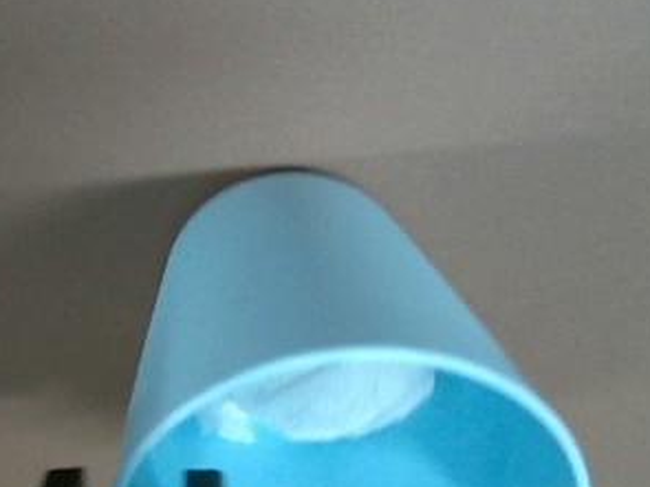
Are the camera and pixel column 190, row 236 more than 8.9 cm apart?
yep
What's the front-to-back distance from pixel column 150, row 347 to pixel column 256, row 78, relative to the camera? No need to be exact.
3 cm
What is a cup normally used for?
A cup is normally used for holding drinks.
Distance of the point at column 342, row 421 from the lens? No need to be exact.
20 cm
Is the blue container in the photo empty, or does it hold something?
It is not empty, as there is something white inside it.
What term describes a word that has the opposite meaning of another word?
An antonym
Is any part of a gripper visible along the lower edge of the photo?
Yes, two dark tips are visible near the lower left edge.
